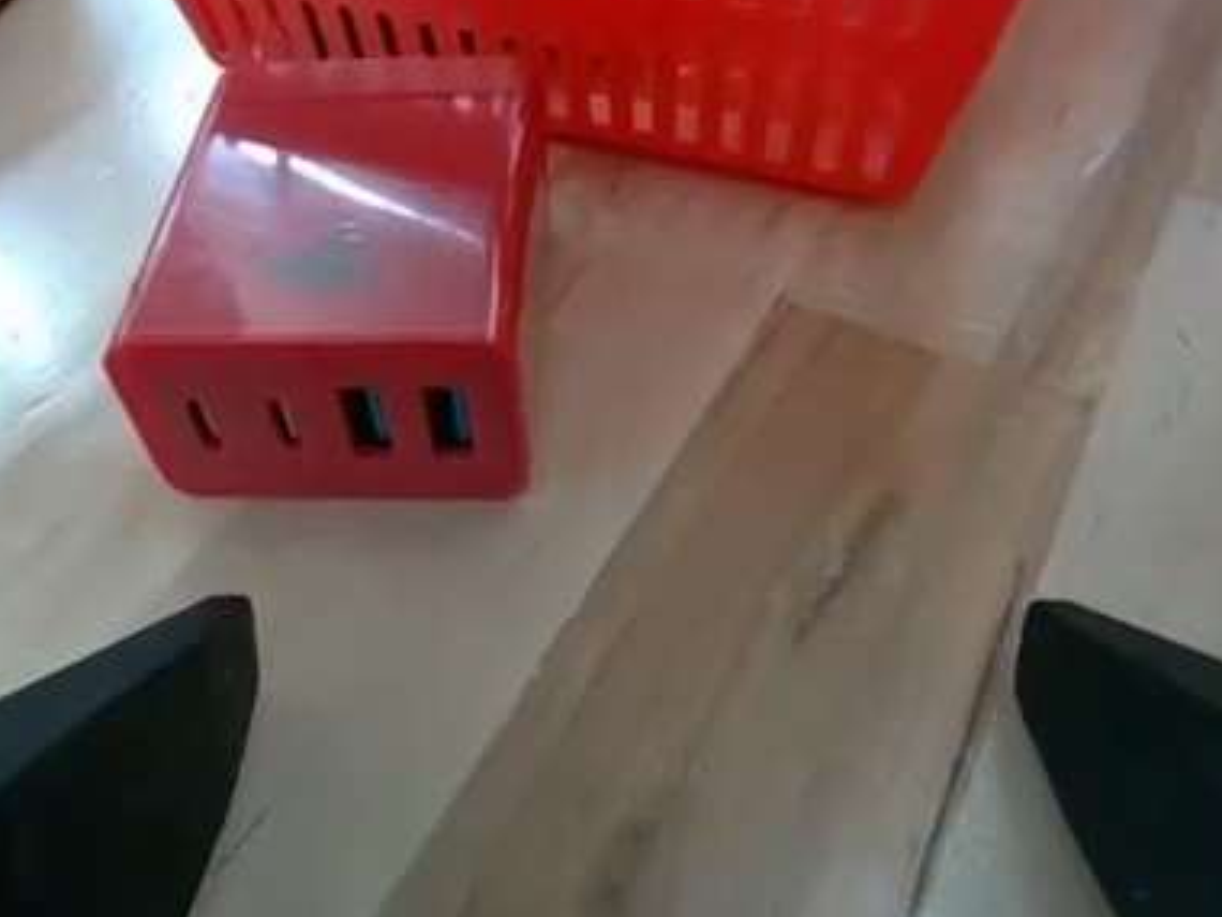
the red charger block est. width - 0.041 meters.
